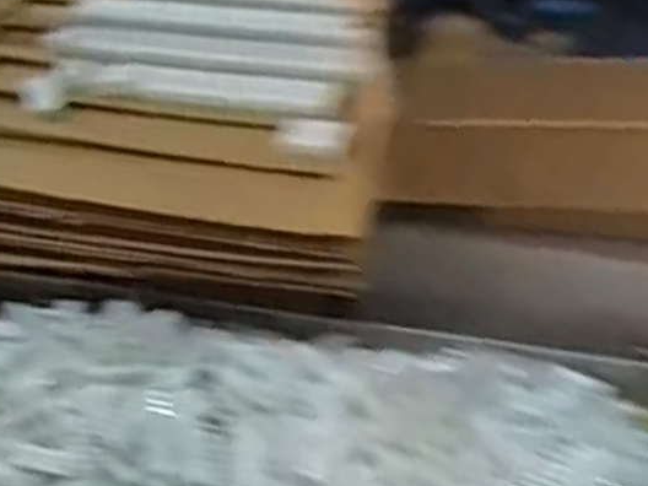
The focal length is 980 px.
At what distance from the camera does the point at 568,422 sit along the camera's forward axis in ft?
1.465

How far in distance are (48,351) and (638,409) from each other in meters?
0.281

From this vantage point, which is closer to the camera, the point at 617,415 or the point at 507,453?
the point at 507,453

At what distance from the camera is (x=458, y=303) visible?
506 mm

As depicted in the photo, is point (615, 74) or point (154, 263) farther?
point (154, 263)

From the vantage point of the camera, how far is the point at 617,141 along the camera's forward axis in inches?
17.06

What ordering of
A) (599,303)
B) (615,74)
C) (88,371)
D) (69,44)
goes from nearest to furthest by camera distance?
(615,74) → (88,371) → (599,303) → (69,44)

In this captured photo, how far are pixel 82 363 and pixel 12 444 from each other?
1.91 inches

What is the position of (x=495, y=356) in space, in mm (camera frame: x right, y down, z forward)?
(81, 54, 477)

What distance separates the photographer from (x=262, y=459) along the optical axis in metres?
0.443

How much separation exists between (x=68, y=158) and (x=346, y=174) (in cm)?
16.6

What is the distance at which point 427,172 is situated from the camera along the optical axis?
1.433ft

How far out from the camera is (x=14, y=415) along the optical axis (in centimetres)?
43.6

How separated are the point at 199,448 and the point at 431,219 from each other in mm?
151

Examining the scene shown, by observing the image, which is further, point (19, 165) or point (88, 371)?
point (19, 165)

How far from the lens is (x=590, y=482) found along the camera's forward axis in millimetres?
425

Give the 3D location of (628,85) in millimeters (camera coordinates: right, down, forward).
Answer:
(122, -63, 409)

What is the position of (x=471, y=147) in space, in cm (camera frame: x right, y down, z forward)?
(6.3, -4.1, 42.8)

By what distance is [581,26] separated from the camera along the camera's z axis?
1.823 ft

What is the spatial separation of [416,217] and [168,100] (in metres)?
0.170

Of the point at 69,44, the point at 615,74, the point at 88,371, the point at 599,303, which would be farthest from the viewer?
the point at 69,44

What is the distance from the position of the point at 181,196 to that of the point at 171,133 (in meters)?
0.039

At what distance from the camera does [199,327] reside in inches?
19.25
